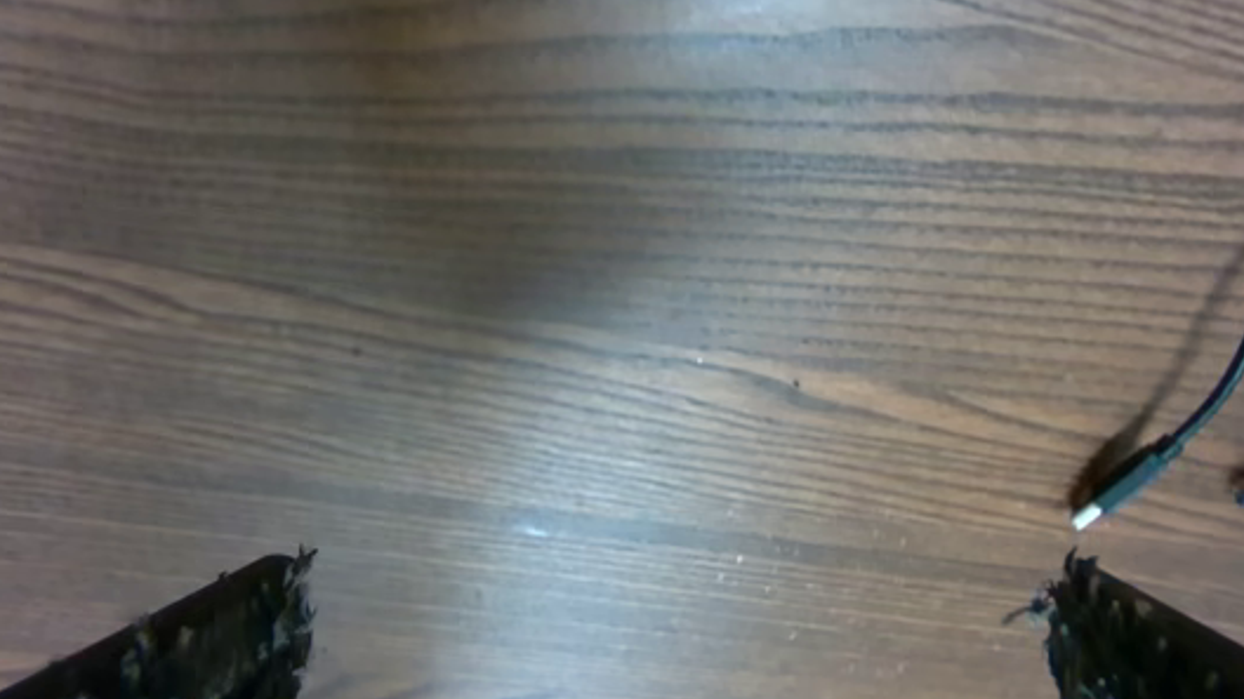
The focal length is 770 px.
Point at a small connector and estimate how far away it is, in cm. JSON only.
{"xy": [1143, 467], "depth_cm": 29.5}
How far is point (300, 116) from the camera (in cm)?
21.5
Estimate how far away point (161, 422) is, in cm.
24.9
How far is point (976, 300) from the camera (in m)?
0.261
